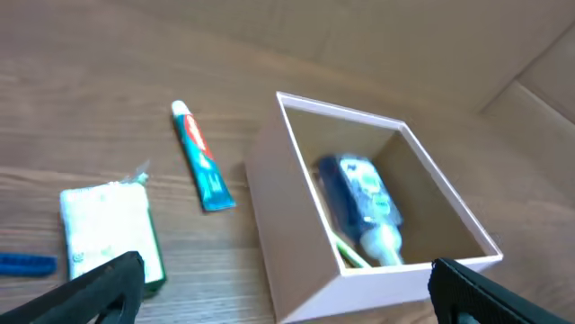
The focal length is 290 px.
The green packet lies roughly 7.0 inches from the fingertips.
